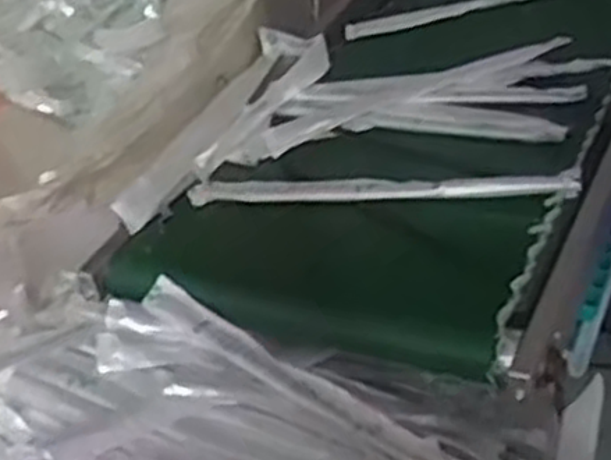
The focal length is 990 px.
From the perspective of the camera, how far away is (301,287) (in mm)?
788

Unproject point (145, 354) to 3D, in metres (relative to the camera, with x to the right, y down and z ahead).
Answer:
(-0.112, 0.087, 0.696)

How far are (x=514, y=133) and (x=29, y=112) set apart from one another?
399 millimetres

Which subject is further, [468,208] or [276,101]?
[276,101]

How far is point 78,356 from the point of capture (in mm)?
704

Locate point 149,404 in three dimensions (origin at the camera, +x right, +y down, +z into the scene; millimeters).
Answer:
(-103, 116, 660)

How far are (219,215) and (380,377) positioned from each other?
185 mm

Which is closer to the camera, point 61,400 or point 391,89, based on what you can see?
point 61,400

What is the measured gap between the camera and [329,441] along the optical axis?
63.8 cm

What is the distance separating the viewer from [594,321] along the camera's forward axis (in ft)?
3.036

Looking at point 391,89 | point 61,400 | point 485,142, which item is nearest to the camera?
point 61,400

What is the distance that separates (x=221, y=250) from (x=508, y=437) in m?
0.276

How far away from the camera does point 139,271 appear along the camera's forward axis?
32.06 inches

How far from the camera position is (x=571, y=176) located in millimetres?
711

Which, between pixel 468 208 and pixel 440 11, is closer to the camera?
pixel 468 208

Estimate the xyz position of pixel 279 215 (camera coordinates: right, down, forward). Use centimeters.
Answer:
(-2.0, -1.1, 77.7)

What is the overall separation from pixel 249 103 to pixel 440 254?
0.256 m

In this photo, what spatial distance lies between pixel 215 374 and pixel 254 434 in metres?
0.058

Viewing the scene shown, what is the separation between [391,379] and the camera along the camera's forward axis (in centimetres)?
73.0

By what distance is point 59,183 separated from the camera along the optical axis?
0.721 m

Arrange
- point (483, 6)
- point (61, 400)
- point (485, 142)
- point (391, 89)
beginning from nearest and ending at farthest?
point (61, 400)
point (485, 142)
point (391, 89)
point (483, 6)

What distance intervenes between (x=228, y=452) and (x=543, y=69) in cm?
43.5

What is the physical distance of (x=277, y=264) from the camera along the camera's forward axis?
791 mm
